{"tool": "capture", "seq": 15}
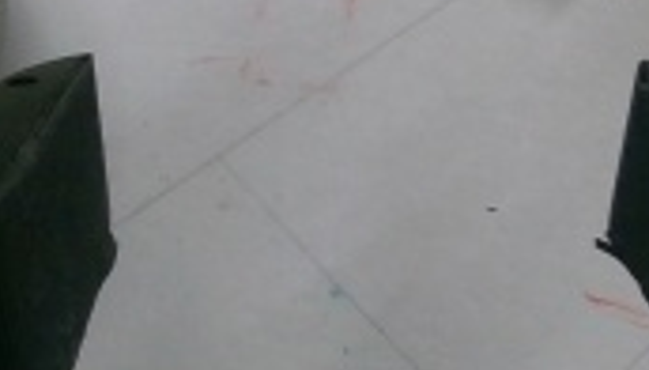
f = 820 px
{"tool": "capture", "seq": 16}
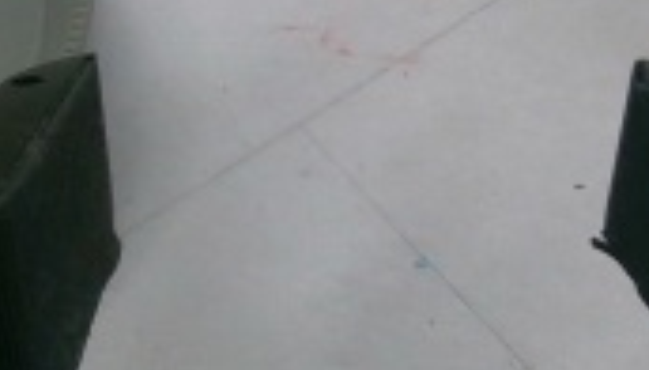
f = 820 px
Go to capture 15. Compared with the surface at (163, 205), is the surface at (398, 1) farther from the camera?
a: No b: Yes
b

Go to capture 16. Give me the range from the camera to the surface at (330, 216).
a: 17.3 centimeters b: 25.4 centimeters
a

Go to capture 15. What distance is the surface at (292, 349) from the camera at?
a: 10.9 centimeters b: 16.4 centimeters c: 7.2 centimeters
b

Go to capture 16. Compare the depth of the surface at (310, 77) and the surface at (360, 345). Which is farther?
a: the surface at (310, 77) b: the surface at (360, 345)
a

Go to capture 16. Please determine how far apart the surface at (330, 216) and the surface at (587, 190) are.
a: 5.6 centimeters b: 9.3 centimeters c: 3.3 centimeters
a

